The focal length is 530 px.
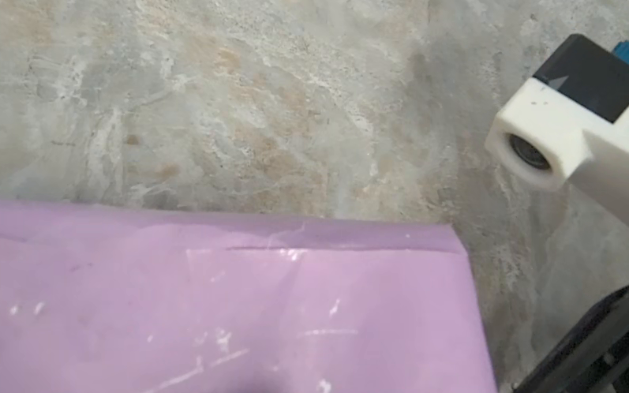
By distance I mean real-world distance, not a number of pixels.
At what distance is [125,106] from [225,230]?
0.375ft

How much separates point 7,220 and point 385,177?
16.3 centimetres

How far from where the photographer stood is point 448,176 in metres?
0.248

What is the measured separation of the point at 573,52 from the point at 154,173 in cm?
15.9

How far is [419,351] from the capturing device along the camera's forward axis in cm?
11.3

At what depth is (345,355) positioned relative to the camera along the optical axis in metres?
0.106

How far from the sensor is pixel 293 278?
0.358 ft

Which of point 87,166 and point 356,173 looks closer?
point 87,166

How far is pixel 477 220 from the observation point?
245 millimetres

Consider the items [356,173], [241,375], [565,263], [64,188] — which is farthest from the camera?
[565,263]

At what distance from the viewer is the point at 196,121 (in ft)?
0.691

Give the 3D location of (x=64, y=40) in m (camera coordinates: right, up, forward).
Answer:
(-0.100, 0.058, 0.202)

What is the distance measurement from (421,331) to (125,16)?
17.5cm

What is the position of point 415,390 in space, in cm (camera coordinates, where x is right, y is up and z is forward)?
(1.9, -3.5, 10.9)

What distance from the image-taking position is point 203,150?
20.7cm

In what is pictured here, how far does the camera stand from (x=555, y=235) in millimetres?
259

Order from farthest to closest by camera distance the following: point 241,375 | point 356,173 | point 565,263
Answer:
point 565,263
point 356,173
point 241,375

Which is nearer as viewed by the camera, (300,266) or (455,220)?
(300,266)

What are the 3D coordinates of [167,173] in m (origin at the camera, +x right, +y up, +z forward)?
(-0.056, 0.009, 0.199)

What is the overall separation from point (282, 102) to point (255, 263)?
0.432 feet

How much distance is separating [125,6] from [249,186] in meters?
0.091

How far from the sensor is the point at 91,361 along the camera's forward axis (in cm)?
9.4

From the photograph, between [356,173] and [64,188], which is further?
[356,173]
